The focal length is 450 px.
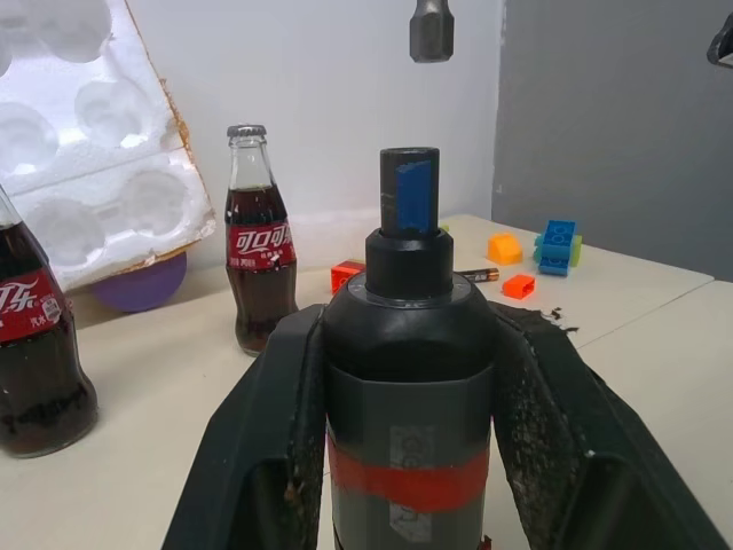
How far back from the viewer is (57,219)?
381 mm

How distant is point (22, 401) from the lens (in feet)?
0.849

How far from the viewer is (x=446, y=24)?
7.7 centimetres

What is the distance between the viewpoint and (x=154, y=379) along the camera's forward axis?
344 mm

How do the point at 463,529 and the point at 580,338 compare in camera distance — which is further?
the point at 580,338

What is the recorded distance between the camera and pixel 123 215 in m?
0.410

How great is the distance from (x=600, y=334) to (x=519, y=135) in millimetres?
497

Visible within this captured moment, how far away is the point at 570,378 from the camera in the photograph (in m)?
0.066

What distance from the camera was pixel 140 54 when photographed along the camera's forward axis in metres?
0.400

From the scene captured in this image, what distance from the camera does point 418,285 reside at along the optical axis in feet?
0.267

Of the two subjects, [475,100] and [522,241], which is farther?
[475,100]

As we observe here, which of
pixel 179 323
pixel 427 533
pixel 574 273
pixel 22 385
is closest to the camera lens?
pixel 427 533

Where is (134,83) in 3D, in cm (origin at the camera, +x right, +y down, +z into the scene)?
(-20.8, -17.5, 40.2)

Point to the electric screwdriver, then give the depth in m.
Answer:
[409,379], 0.078 m

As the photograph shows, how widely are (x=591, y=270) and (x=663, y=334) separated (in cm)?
15.6

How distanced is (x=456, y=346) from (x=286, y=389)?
0.030 meters

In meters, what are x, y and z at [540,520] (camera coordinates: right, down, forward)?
(0.027, 0.038, 0.069)

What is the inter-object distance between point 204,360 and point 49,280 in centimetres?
13.7
